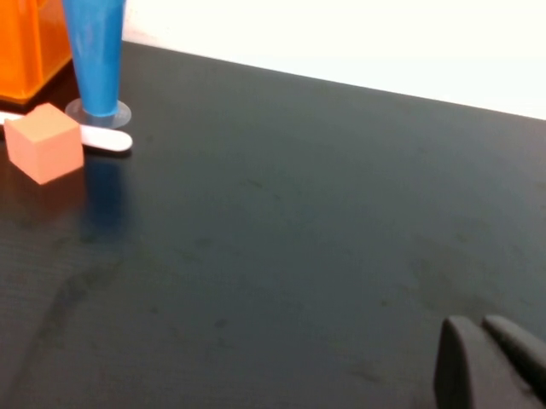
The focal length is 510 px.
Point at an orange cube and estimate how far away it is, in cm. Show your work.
Pixel: (43, 140)
Edges: (30, 112), (60, 176)
Apparent size = √((60 − 30)² + (176 − 112)²) = 71 px
Actual size ≈ 3.5 cm
Depth = focal length × actual size / apparent size = 510 × 3.5 / 71 = 25.1 cm
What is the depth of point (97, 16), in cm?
26.6
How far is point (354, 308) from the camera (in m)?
0.26
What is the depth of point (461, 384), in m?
0.10
